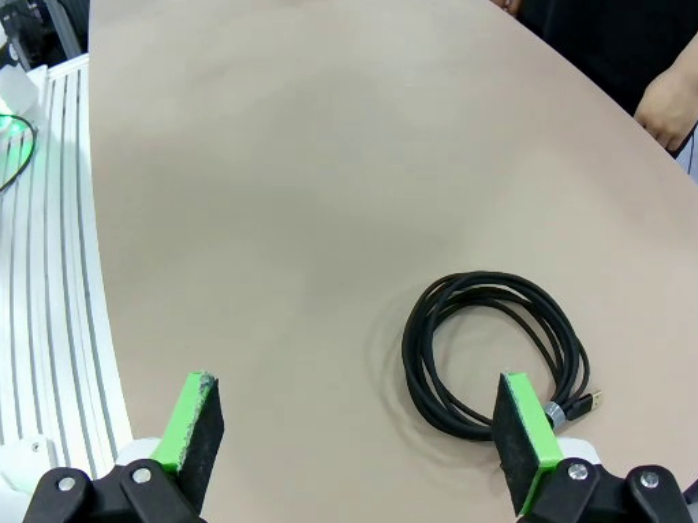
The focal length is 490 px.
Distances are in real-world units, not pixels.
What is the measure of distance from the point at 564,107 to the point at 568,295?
258 mm

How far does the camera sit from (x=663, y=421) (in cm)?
31.0

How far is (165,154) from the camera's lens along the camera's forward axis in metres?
0.48

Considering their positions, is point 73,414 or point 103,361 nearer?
point 73,414

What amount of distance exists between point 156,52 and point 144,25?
0.11 m

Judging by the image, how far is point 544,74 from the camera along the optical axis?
21.66 inches

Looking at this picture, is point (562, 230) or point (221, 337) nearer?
point (221, 337)

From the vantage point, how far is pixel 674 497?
0.08 metres

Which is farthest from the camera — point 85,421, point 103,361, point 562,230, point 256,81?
point 256,81

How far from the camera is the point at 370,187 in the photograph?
1.460ft

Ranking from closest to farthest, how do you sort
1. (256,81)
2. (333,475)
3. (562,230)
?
(333,475) < (562,230) < (256,81)

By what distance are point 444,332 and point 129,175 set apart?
34.6cm

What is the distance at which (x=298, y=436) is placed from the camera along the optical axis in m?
0.32

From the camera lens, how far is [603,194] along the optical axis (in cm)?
43.7

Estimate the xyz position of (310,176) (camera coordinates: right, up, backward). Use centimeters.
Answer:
(-3.6, 7.9, -45.4)

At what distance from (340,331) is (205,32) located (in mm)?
503

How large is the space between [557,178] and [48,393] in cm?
60.0

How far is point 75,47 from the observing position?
1.75 meters

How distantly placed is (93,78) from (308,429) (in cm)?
55.4

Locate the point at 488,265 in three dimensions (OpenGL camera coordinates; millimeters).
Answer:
(114, -3, -394)

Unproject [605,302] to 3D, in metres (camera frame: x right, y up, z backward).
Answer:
(0.213, -0.034, -0.371)

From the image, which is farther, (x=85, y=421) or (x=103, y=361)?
(x=103, y=361)

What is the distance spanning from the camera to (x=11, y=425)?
17.89 inches
